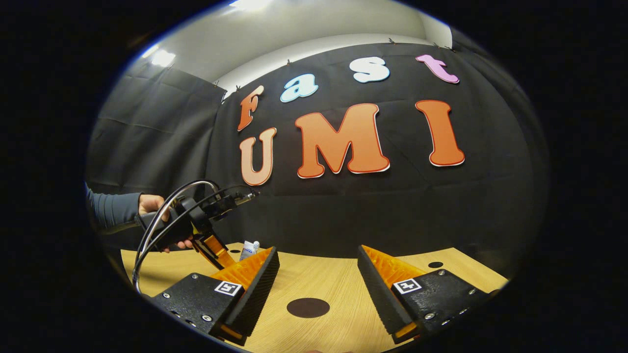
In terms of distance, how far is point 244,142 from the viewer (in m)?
0.90

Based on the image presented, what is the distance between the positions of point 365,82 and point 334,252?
2.735ft

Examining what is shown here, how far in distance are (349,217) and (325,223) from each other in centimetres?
10.4

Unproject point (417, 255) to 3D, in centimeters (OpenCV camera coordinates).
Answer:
(36.5, 30.0, 41.5)

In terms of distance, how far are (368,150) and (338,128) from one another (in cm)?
16.0

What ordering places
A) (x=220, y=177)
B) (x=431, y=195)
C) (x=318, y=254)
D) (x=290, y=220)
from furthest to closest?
1. (x=220, y=177)
2. (x=290, y=220)
3. (x=318, y=254)
4. (x=431, y=195)

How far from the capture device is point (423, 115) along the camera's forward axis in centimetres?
41.8

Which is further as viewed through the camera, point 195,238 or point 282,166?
point 282,166

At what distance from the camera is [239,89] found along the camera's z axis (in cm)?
105.1

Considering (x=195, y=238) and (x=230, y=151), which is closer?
(x=195, y=238)

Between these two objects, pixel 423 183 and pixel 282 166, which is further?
pixel 282 166

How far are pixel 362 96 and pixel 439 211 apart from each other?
574mm

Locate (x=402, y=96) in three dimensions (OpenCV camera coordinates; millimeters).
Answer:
(334, -376, 456)

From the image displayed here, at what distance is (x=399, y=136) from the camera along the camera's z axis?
467mm

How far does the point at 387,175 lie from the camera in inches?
19.31

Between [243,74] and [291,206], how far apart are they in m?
1.63

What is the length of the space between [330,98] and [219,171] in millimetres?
889

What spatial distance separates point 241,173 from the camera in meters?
0.88

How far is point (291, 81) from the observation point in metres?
0.75

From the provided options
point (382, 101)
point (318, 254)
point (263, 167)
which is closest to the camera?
point (382, 101)

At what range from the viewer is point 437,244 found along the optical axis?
383mm

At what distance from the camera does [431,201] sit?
0.41 meters

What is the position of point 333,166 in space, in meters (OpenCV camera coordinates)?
(0.065, -0.063, 0.589)
